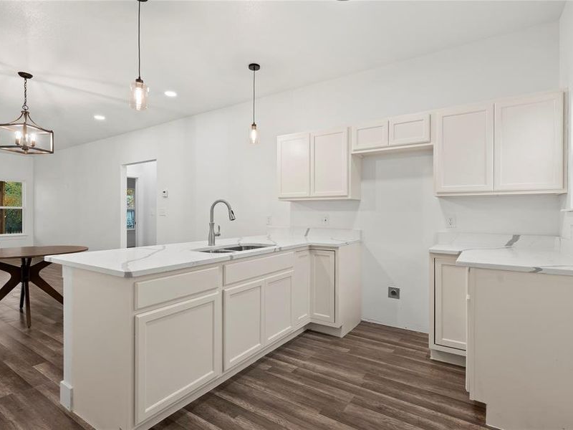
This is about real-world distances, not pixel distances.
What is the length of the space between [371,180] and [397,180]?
0.86 ft

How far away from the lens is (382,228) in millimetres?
3292

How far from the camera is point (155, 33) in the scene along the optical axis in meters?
2.69

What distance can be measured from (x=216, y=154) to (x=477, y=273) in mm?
3680

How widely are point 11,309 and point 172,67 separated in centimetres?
336

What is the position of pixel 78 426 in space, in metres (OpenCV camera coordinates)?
(-1.11, 1.13, 1.71)

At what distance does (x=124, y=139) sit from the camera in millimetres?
5983

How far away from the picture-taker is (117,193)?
6130mm

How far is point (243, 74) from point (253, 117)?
752 millimetres

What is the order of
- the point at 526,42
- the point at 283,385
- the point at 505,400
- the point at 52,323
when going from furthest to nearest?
the point at 52,323 > the point at 526,42 > the point at 283,385 > the point at 505,400

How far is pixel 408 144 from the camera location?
9.37 feet

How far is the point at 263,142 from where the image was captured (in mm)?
4124

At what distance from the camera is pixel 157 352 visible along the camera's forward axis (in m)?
1.65

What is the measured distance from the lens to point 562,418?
158cm

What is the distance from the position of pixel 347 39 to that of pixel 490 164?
1575 mm

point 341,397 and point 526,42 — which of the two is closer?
point 341,397

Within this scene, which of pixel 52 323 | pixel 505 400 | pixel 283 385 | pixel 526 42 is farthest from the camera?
pixel 52 323

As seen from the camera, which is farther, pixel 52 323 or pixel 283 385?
pixel 52 323

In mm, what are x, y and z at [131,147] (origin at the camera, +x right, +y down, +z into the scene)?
(-2823, -1217, 5850)

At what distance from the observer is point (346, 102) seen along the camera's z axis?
3528 mm

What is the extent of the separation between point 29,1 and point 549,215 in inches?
165

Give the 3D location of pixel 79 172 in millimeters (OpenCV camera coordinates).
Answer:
(-4482, -922, 6966)

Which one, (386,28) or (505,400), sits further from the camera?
(386,28)
